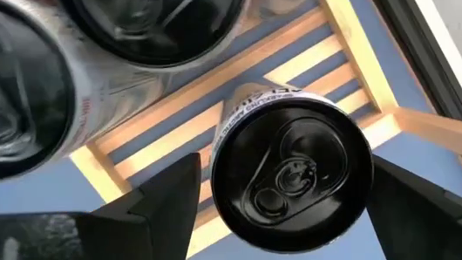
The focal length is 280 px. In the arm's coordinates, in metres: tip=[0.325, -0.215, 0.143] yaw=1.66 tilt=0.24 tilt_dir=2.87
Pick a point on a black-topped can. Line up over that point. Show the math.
Black-topped can: pixel (290, 174)
Where the gripper would land: (284, 167)
Offset right in the picture: about -0.001 m
Offset up in the picture: about 0.002 m
Picture right, in the arm's axes = (cos(yaw), sin(yaw)) = (cos(1.66), sin(1.66)) = (-0.089, 0.996)
Picture up, in the arm's axes = (-sin(yaw), cos(yaw)) = (-0.996, -0.089)
Move = offset right * picture right + offset up * picture up = -0.001 * (-0.089, 0.996) + 0.002 * (-0.996, -0.089) = (-0.002, -0.001) m
New position = tip + move = (0.325, -0.215) + (-0.002, -0.001) = (0.323, -0.216) m
Length of the move = sqrt((-0.002)^2 + (-0.001)^2) = 0.002 m
Lined up to begin with (within 0.02 m)? 0.002 < 0.02, so yes
